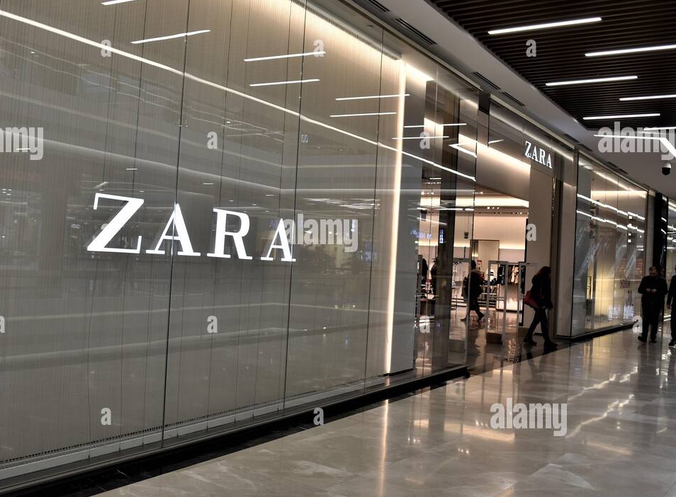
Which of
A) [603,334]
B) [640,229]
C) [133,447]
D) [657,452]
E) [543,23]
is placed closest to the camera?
[133,447]

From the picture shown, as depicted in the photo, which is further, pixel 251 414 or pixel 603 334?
pixel 603 334

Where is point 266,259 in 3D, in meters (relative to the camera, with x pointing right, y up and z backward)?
(-0.71, -0.11, -6.52)

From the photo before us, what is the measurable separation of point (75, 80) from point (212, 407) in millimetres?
2971

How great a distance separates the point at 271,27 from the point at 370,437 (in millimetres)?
4054

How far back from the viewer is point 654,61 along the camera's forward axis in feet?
28.8

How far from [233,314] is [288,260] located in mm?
971

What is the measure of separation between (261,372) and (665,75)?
6.92 meters

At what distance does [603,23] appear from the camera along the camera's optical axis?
25.1ft

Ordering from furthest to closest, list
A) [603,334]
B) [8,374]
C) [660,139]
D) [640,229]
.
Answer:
[640,229] → [603,334] → [660,139] → [8,374]

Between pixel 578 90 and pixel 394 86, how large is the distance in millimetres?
3496

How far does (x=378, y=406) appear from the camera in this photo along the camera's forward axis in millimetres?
7719

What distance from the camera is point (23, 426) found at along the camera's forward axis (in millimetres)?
4342

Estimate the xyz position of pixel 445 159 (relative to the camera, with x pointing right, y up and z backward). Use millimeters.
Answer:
(1607, 1330, -10042)

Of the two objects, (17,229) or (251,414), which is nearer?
(17,229)

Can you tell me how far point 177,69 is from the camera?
542cm

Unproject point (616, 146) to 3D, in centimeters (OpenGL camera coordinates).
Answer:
(609, 222, -1479)

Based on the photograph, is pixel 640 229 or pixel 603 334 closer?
pixel 603 334

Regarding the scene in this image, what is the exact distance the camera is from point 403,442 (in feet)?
20.0

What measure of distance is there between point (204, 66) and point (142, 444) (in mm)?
3178

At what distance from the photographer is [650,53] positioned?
849cm

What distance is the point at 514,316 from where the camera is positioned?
23.2m

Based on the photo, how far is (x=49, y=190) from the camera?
4463 millimetres
